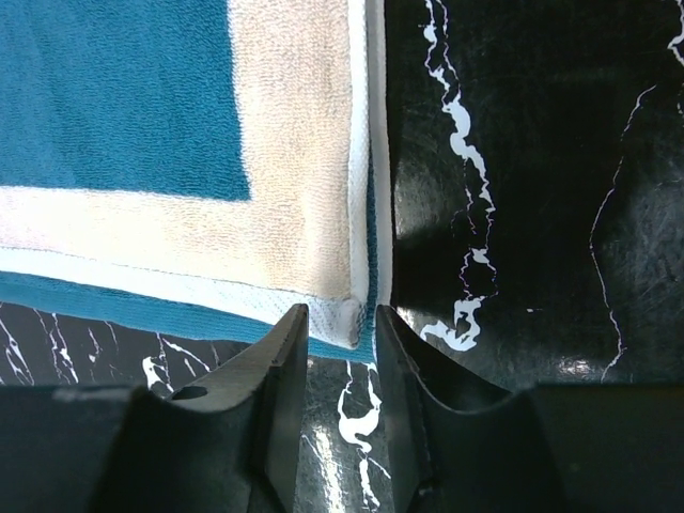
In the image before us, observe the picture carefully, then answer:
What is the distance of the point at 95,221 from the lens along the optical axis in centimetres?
20.4

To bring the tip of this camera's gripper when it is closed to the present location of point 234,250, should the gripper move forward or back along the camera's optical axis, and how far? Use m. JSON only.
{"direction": "forward", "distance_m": 0.023}

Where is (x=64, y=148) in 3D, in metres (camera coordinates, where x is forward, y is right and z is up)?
(0.198, -0.135, 0.054)

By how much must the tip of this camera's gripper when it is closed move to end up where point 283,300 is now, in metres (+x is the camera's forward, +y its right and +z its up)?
(0.019, -0.023, 0.003)

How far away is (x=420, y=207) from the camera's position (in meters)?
0.145

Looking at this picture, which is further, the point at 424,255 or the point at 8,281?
the point at 8,281

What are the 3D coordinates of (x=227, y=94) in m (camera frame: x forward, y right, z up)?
(0.150, -0.043, 0.060)

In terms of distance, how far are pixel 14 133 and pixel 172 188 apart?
0.112 metres

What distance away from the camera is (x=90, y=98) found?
0.182 m

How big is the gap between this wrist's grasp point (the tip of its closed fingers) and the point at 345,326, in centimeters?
0.8

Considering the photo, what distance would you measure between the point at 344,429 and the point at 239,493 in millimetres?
134

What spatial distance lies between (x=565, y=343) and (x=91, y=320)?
0.853 ft

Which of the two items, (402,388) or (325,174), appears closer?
(402,388)

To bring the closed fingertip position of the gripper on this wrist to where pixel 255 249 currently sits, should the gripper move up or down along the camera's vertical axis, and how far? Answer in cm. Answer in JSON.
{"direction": "up", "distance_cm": 2.4}

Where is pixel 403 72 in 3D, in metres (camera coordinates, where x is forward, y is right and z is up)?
(0.134, 0.018, 0.061)

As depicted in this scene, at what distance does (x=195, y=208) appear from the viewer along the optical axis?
173mm

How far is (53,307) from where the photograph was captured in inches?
9.95

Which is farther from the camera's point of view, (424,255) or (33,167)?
(33,167)

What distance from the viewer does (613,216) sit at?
12.0cm

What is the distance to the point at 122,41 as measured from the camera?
16.7 cm

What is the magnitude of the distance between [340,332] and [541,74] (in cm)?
10.6

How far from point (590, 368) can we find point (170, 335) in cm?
19.8

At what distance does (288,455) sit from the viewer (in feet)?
0.319

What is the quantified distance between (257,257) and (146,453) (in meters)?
0.134

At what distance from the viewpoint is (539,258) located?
13.2 cm

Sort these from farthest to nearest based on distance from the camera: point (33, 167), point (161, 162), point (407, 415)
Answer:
point (33, 167), point (161, 162), point (407, 415)

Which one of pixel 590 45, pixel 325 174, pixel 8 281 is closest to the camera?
pixel 590 45
